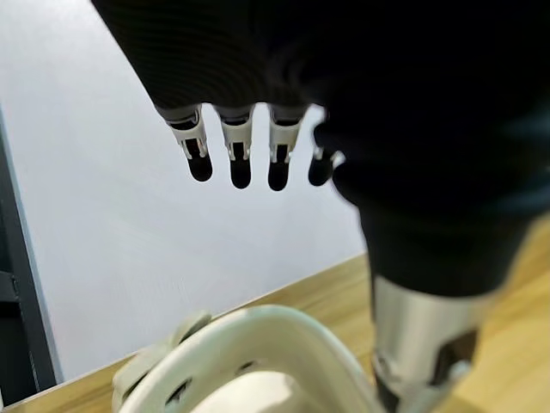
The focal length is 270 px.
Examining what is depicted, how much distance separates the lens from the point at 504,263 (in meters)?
0.062

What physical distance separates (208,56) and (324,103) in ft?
0.099

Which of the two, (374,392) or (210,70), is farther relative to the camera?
(374,392)

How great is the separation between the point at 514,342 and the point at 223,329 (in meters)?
0.197

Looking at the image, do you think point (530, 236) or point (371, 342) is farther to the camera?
point (530, 236)

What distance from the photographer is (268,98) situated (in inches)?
3.18

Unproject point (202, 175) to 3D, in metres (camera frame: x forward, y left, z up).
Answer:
(0.167, 0.049, 0.030)

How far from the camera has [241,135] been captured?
0.484ft

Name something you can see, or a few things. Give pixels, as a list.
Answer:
- cream slipper (257, 360)

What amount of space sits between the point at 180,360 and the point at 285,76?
103mm

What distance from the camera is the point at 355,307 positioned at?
14.2 cm

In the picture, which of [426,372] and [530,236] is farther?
[530,236]

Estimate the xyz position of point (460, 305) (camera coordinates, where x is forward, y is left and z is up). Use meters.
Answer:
(0.064, -0.043, -0.019)

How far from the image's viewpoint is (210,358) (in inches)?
4.42

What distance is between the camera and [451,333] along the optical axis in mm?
66

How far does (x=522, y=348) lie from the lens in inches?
6.96

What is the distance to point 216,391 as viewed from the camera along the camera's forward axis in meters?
0.123

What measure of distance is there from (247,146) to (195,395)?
129mm
